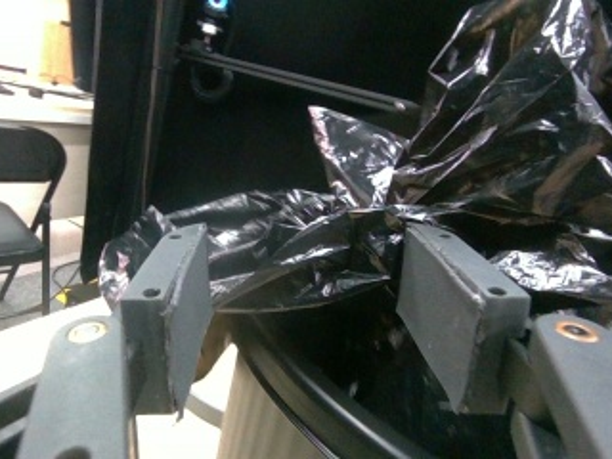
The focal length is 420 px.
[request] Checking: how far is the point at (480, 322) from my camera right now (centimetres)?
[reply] 7.6
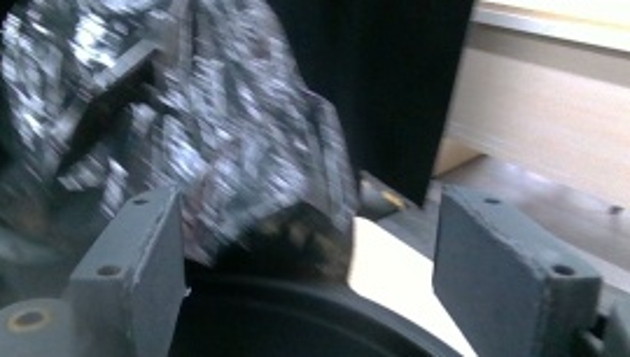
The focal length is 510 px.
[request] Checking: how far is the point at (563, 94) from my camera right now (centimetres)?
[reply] 158.3
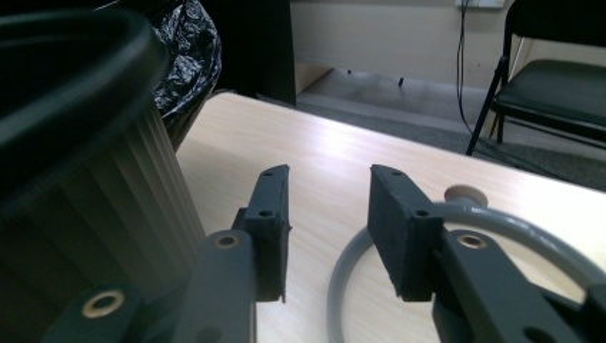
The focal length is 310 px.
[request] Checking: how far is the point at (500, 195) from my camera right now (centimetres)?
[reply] 38.4
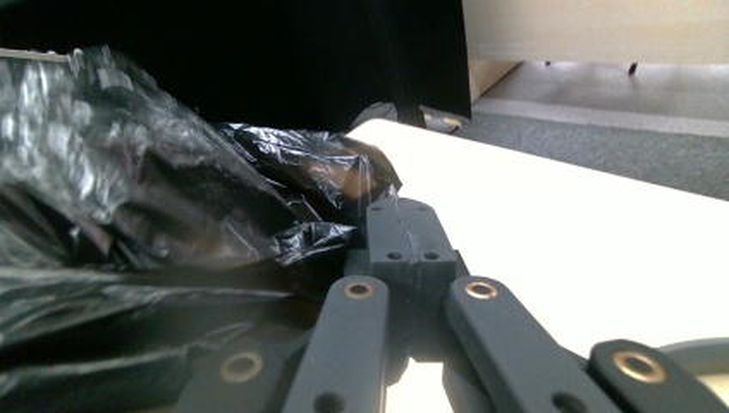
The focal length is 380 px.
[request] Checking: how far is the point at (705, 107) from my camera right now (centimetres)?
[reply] 133.0
